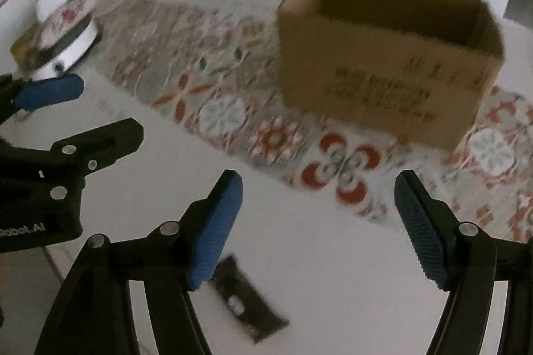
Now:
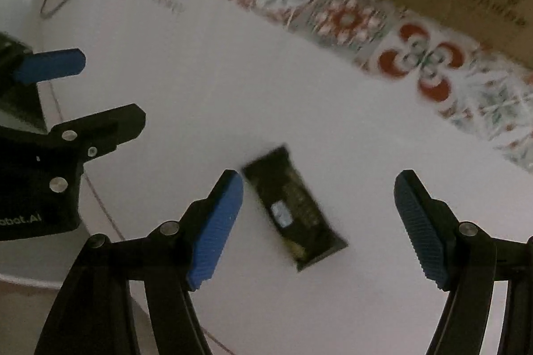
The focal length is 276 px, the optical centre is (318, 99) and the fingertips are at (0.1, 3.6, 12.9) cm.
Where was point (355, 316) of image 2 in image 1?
out of view
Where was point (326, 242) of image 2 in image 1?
[273, 321]
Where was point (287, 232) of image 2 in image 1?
[242, 317]
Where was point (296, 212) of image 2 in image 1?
[246, 302]
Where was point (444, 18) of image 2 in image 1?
[360, 122]
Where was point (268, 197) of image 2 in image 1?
[225, 292]
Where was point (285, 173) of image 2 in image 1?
[235, 277]
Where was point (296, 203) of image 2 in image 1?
[246, 295]
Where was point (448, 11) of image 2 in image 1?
[362, 117]
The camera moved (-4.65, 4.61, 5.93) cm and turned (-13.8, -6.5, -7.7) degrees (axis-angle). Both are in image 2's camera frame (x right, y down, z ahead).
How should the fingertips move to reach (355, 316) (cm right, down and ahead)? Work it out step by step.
Same point in image 1: out of view, so can't triangulate
Estimated depth ≈ 14.6 cm
Right of the camera ≈ 2.6 cm
Down from the camera ≈ 15.1 cm
From the fingertips = (right, down, depth) − fingertips = (2.6, 15.1, 14.6) − (0.1, 3.6, 12.9) = (2.5, 11.5, 1.7) cm
Between the fingers? no
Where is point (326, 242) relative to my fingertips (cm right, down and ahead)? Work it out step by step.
Same point in image 1: (273, 321)
Lens distortion: too large to triangulate
Estimated depth ≈ 16.8 cm
Right of the camera ≈ 0.5 cm
Down from the camera ≈ 9.6 cm
From the fingertips = (right, down, depth) − fingertips = (0.5, 9.6, 16.8) − (0.1, 3.6, 12.9) = (0.4, 6.0, 3.9) cm
Between the fingers? no
